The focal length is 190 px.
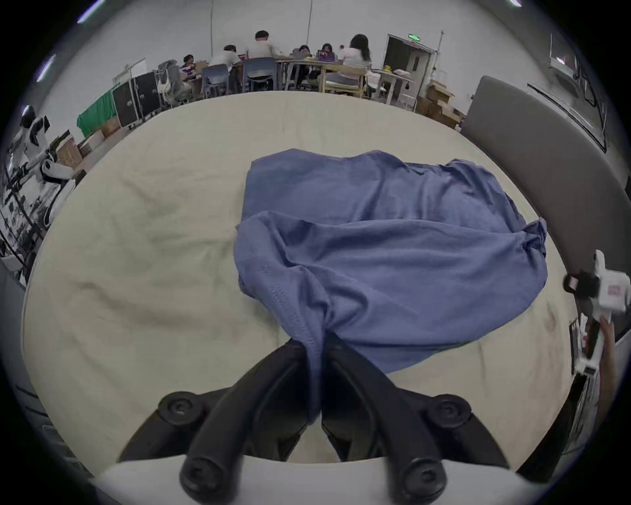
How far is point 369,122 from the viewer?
480 mm

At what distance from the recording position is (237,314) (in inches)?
5.77

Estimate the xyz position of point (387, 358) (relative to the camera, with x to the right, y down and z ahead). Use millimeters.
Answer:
(65, 94, 142)

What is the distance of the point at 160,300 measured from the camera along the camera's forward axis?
0.466 feet

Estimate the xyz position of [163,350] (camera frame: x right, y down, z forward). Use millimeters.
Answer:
(-139, 89, 117)

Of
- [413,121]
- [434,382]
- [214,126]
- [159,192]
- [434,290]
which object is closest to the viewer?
[434,382]

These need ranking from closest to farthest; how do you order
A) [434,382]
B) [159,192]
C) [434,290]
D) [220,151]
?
[434,382] → [434,290] → [159,192] → [220,151]

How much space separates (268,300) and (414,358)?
14.5 cm

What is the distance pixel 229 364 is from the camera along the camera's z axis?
12.4cm

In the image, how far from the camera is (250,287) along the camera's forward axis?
0.147 metres

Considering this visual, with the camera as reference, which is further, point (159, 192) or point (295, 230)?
point (159, 192)

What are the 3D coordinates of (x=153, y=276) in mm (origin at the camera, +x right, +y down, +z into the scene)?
(-178, 25, 153)

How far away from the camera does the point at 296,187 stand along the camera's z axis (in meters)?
0.239

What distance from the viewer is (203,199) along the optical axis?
220 mm

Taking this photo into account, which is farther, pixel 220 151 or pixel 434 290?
pixel 220 151

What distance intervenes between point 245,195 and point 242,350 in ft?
0.581

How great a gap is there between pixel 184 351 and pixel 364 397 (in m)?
0.147

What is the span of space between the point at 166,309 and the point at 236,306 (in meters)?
0.077

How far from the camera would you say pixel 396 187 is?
0.266 meters

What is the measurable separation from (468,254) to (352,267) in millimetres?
171

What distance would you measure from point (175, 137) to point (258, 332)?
57.0 centimetres

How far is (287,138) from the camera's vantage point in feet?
1.107

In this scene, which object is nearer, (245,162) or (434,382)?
(434,382)
